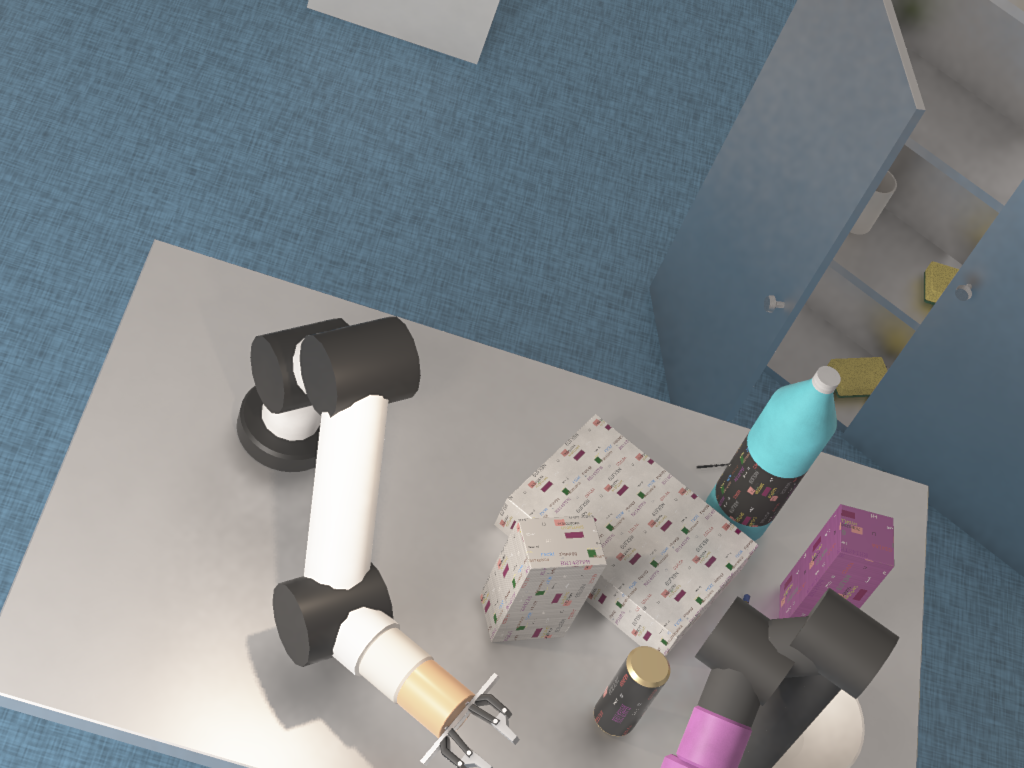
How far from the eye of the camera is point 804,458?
233.8cm

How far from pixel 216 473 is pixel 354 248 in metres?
1.196

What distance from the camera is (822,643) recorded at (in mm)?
1847

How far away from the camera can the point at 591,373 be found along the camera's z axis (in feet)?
11.315

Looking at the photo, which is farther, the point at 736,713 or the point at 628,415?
the point at 628,415

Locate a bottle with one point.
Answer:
(777, 453)

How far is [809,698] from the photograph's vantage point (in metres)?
1.921

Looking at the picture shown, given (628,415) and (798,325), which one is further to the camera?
(798,325)

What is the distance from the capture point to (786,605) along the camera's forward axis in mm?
2416

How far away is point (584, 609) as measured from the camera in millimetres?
2361

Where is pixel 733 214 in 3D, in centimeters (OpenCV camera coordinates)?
(37.6, -28.8, 323.4)

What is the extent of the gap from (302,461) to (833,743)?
2.409ft

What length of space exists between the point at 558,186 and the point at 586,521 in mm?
1584

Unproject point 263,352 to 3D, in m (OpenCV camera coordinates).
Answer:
(-0.295, -0.037, 2.259)

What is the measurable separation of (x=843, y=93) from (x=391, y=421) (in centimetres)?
90.6

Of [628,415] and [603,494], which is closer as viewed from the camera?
[603,494]

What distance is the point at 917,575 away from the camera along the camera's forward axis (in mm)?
2536

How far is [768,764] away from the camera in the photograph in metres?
2.055
